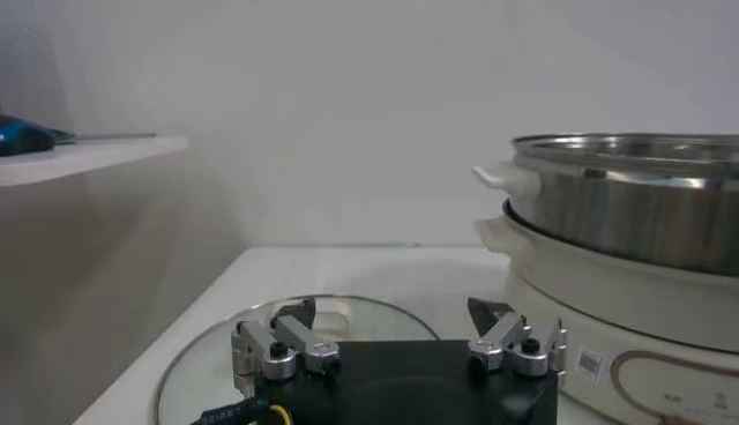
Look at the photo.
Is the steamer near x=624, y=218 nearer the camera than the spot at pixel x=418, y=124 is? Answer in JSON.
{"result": true}
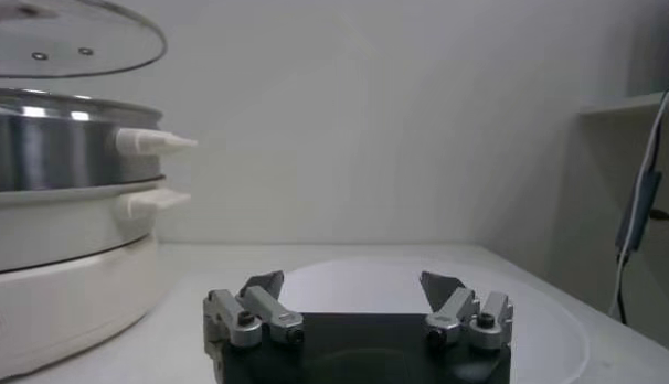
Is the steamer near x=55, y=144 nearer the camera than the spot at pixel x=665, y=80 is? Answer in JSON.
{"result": true}
